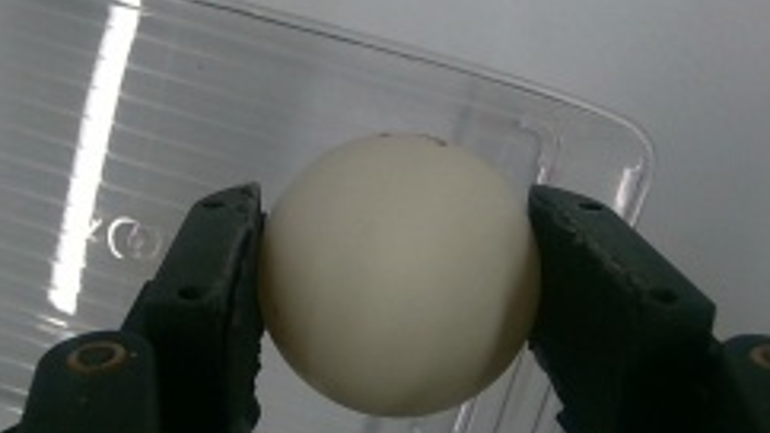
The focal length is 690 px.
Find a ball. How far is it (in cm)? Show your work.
Pixel: (399, 275)
Edge pixels: (262, 275), (539, 275)
Apparent size = 539 - 262 = 277 px
Physical size ≈ 3.3 cm
Distance = focal length × physical size / apparent size = 690 × 3.3 / 277 = 8.2 cm
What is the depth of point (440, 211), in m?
0.079
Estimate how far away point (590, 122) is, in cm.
23.0
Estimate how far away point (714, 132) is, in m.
0.227
